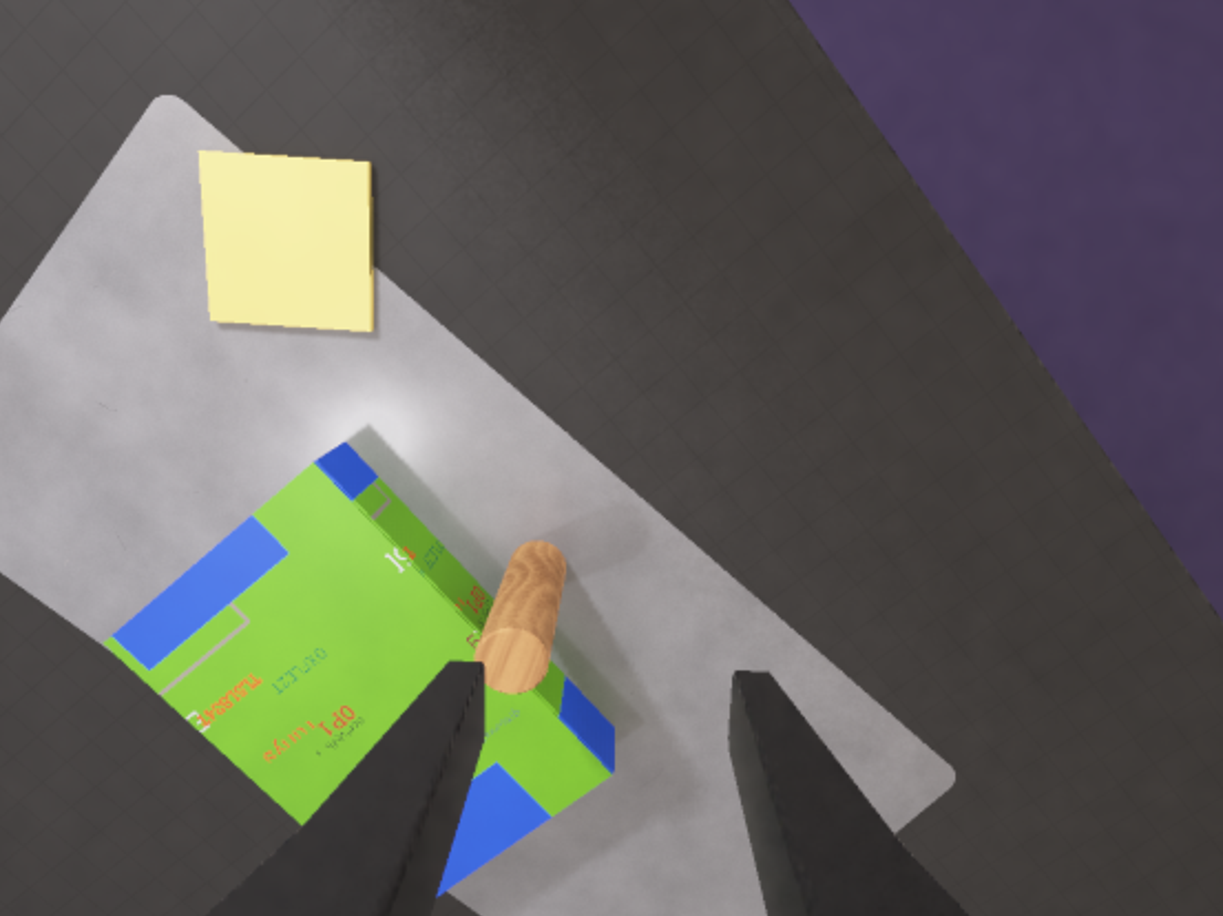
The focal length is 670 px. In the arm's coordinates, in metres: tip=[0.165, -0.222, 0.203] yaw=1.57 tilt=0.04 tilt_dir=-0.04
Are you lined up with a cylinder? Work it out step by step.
Cylinder: at (523, 620)
Going straight down, the gripper lands at: (617, 430)
Error right in the picture ≈ -0.033 m
Error up in the picture ≈ -0.057 m
Picture right, in the arm's axes = (cos(yaw), sin(yaw)) = (cos(1.57), sin(1.57)) = (0.001, 1.000)
Picture up, in the arm's axes = (-sin(yaw), cos(yaw)) = (-1.000, 0.001)
Move = error right × picture right + error up × picture up = -0.033 × (0.001, 1.000) + (-0.057) × (-1.000, 0.001) = (0.057, -0.033) m
Goal = tip + move = (0.165, -0.222) + (0.057, -0.033) = (0.222, -0.255) m
Length of the move = √(0.057² + (-0.033)²) = 0.066 m
Lined up (within 0.02 m)? 0.066 ≥ 0.02, so no
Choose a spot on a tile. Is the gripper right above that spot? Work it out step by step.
Tile: at (288, 240)
Going straight down, the gripper lands at: (617, 430)
Error right in the picture ≈ -0.147 m
Error up in the picture ≈ 0.082 m
Picture right, in the arm's axes = (cos(yaw), sin(yaw)) = (cos(1.57), sin(1.57)) = (0.001, 1.000)
Picture up, in the arm's axes = (-sin(yaw), cos(yaw)) = (-1.000, 0.001)
Move = error right × picture right + error up × picture up = -0.147 × (0.001, 1.000) + 0.082 × (-1.000, 0.001) = (-0.082, -0.147) m
Goal = tip + move = (0.165, -0.222) + (-0.082, -0.147) = (0.083, -0.369) m
Length of the move = √((-0.082)² + (-0.147)²) = 0.168 m
Lined up (within 0.02 m)? 0.168 ≥ 0.02, so no
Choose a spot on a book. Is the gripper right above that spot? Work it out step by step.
Book: at (350, 656)
Going straight down, the gripper lands at: (617, 430)
Error right in the picture ≈ -0.119 m
Error up in the picture ≈ -0.103 m
Picture right, in the arm's axes = (cos(yaw), sin(yaw)) = (cos(1.57), sin(1.57)) = (0.001, 1.000)
Picture up, in the arm's axes = (-sin(yaw), cos(yaw)) = (-1.000, 0.001)
Move = error right × picture right + error up × picture up = -0.119 × (0.001, 1.000) + (-0.103) × (-1.000, 0.001) = (0.103, -0.119) m
Goal = tip + move = (0.165, -0.222) + (0.103, -0.119) = (0.268, -0.341) m
Length of the move = √(0.103² + (-0.119)²) = 0.157 m
Lined up (within 0.02 m)? 0.157 ≥ 0.02, so no
